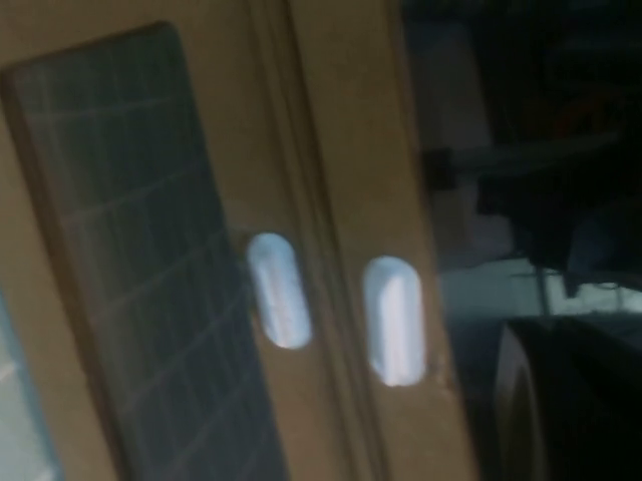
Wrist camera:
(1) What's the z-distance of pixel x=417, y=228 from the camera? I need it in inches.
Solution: 6.7
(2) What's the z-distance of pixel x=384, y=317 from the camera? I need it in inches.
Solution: 7.0
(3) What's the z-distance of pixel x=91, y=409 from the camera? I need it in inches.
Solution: 8.9
